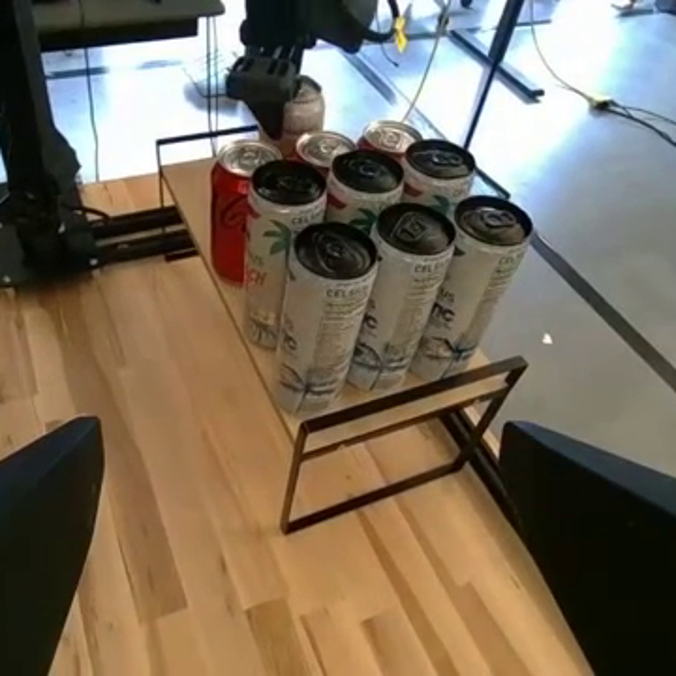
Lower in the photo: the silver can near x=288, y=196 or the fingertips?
The fingertips
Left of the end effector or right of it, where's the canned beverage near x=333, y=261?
right
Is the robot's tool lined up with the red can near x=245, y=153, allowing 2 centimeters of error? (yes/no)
No
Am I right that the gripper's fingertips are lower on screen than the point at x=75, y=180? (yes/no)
Yes
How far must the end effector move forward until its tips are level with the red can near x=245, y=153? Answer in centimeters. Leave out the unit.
44.9
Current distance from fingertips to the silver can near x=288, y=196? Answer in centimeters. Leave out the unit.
34.4
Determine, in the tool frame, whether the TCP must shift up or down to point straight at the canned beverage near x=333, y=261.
down
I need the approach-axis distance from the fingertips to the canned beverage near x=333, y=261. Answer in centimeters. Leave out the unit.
28.3
